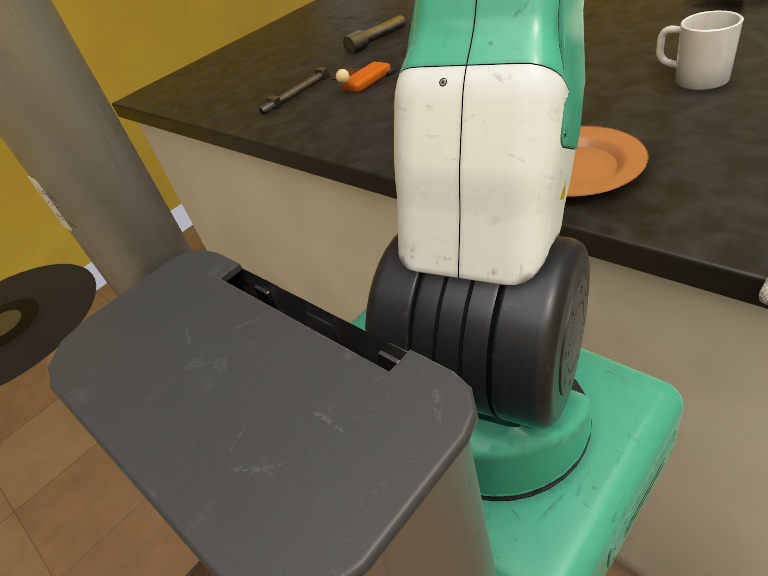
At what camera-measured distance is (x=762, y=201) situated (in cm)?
63.0

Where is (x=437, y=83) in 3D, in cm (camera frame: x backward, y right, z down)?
(-27.5, 2.7, -10.2)

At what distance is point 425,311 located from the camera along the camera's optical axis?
31.0cm

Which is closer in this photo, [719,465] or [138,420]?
[138,420]

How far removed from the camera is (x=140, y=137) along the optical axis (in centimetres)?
263.0

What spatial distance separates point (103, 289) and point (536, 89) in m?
2.560

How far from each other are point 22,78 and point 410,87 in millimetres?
177

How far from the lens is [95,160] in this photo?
27.0cm

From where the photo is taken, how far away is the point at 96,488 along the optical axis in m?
1.650

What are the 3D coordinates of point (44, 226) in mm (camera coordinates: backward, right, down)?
(-2444, -1509, -273)

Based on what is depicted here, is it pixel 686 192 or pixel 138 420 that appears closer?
pixel 138 420

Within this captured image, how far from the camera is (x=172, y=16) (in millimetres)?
2561

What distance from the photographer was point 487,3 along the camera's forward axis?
26.5 centimetres

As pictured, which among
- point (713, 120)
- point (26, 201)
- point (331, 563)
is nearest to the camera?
point (331, 563)

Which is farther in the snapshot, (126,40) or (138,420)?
(126,40)

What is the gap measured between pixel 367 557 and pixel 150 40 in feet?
9.417

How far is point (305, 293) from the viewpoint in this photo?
4.719 feet

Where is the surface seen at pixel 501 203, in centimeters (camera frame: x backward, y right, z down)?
(-27.8, 5.9, -4.3)

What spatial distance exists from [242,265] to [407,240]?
1.384 meters

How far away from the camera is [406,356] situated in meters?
0.196

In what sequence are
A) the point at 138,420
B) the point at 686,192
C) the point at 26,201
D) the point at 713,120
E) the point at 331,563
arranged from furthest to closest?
the point at 26,201 > the point at 713,120 > the point at 686,192 > the point at 138,420 > the point at 331,563

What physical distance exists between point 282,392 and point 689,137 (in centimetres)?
76.2

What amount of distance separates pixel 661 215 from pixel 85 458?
5.887 feet
